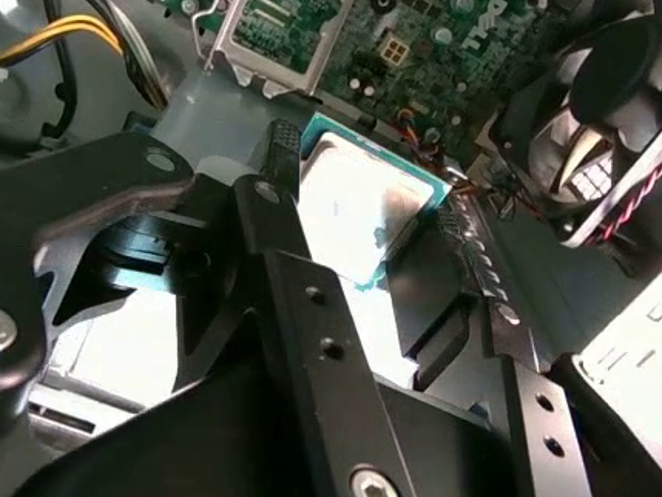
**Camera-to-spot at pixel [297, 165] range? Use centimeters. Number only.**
12.9

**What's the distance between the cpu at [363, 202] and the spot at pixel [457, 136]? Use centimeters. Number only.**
17.5

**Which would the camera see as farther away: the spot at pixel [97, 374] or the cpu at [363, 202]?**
spot at pixel [97, 374]

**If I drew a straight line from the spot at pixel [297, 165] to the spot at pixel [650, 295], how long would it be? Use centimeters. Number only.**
10.8

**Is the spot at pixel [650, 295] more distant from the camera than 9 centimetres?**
Yes

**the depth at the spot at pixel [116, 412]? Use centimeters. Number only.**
20.0

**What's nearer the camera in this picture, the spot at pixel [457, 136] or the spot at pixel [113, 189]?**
spot at pixel [113, 189]

